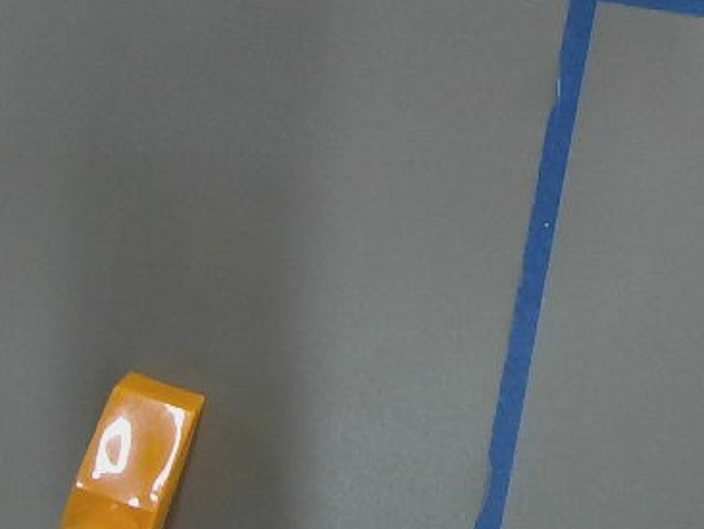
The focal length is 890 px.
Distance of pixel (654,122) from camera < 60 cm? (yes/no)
Yes.
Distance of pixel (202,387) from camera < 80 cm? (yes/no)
Yes.
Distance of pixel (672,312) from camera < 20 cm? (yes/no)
No.
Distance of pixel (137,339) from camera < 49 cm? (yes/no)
Yes.
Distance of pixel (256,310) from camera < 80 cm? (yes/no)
Yes.
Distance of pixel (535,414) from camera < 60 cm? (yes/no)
Yes.
